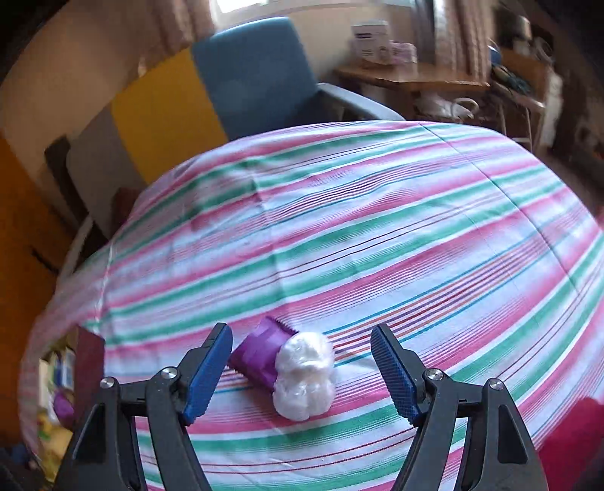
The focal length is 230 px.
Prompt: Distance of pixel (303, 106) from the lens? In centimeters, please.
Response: about 68.3 centimeters

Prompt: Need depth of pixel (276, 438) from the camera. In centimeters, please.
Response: about 14.7 centimeters

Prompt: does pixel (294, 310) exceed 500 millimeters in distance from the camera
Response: no

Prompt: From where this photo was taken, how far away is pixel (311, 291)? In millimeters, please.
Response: about 219 millimeters

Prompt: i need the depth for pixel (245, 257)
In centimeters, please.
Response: about 26.5 centimeters

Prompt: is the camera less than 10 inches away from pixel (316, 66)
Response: no

